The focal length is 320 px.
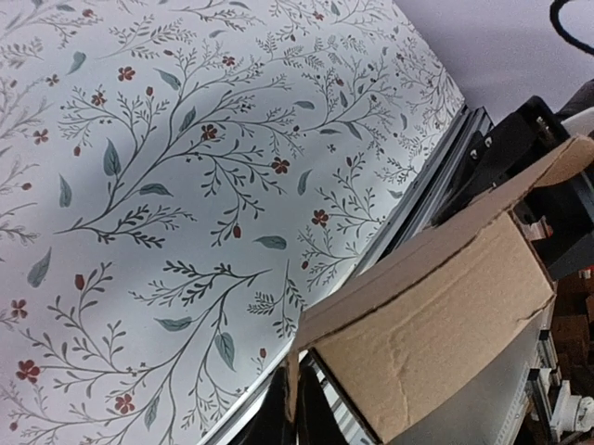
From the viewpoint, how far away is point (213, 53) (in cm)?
28.3

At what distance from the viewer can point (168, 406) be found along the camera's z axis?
0.653 ft

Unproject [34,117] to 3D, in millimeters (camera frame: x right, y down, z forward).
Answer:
(-210, -82, 188)

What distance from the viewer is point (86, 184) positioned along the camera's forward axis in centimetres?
20.5

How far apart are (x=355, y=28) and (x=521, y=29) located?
1.131 ft

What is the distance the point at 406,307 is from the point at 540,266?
0.237 feet

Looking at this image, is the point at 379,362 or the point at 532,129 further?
the point at 532,129

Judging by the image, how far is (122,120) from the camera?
8.95 inches

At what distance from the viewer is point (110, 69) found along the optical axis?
228 mm

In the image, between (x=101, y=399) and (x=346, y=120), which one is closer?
(x=101, y=399)

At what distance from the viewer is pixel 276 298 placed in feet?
0.868

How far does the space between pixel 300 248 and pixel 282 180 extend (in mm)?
66

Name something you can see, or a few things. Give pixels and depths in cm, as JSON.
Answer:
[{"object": "metal rail", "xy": [422, 198], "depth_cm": 39.8}]

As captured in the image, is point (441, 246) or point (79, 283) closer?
point (441, 246)

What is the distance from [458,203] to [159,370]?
23.1cm

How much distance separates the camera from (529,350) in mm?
518

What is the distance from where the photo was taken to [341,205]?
1.057 ft

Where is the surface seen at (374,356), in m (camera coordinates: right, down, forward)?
(0.030, 0.052, 0.109)
